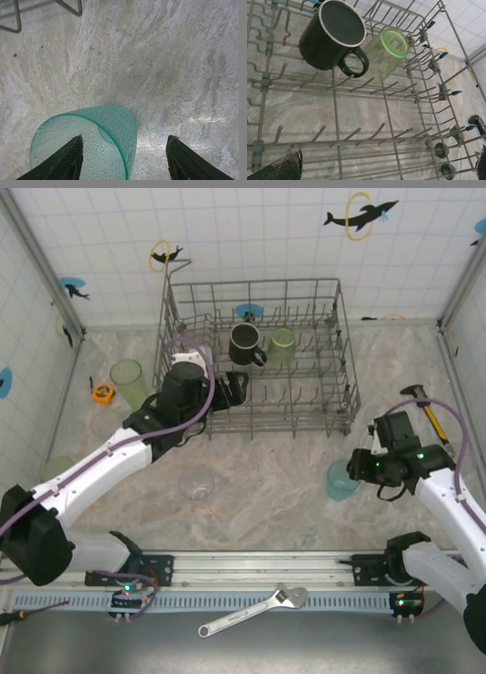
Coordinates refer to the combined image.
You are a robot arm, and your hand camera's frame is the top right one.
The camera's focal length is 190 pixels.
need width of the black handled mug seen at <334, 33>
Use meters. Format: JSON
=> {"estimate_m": 0.098}
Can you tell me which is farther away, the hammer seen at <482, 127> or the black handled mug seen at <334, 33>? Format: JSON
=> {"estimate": "hammer"}
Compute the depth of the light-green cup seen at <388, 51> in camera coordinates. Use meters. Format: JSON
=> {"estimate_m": 0.328}
